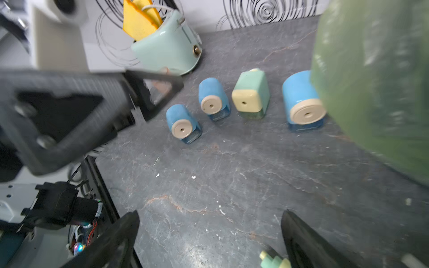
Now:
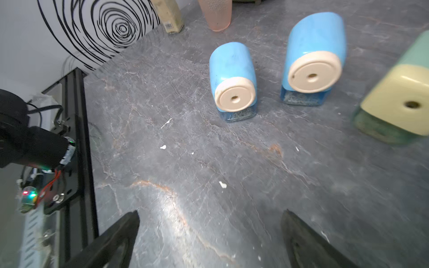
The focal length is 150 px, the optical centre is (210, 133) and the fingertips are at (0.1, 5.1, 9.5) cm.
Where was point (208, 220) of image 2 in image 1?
[190, 199]
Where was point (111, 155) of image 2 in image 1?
[127, 196]
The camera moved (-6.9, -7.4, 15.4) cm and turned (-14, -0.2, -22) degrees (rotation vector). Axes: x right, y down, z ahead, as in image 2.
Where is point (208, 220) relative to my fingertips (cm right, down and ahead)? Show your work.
Same point in image 1: (190, 199)
Lens distortion: small
Without the rotation = (190, 199) rotated by (14, 0.2, 22) degrees = (177, 148)
Parallax in y = 148 - 220 = -72 px
Pixels from centre = 148 - 133 = 15 px
Depth = (focal length * move down - pixels from centre * move ahead) / parallax = (150 * (-7.4) - 15 * 15.4) / (-72) = (-1110 - 231) / (-72) = -1341 / (-72) = 18.6 cm
Right of the camera ≈ -0.2 cm
Down from the camera ≈ 10.1 cm
From the fingertips = (right, down, depth) - fingertips = (-0.2, 10.1, 18.6) - (0.1, 5.1, 9.5) = (-0.3, 5.0, 9.1) cm
Would closing now pinch that exact spot? no
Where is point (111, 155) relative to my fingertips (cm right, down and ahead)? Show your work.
Same point in image 1: (127, 196)
Lens distortion: small, but non-square pixels can throw off triangulation
Depth ≈ 27.7 cm
Right of the camera ≈ -18.3 cm
Down from the camera ≈ 3.8 cm
From the fingertips = (right, down, depth) - fingertips = (-18.3, 3.8, 27.7) - (0.1, 5.1, 9.5) = (-18.4, -1.3, 18.2) cm
Would closing now pinch that exact spot? no
